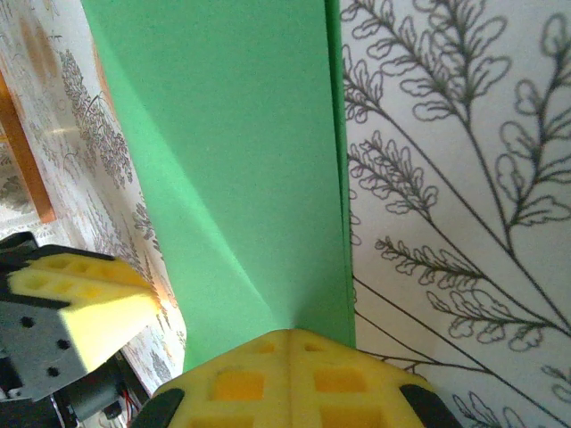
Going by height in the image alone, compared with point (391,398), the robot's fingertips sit higher.
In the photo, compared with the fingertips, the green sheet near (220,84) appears higher.
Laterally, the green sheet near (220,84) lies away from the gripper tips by 1.6 cm left.
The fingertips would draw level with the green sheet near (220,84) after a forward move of 1.3 cm.
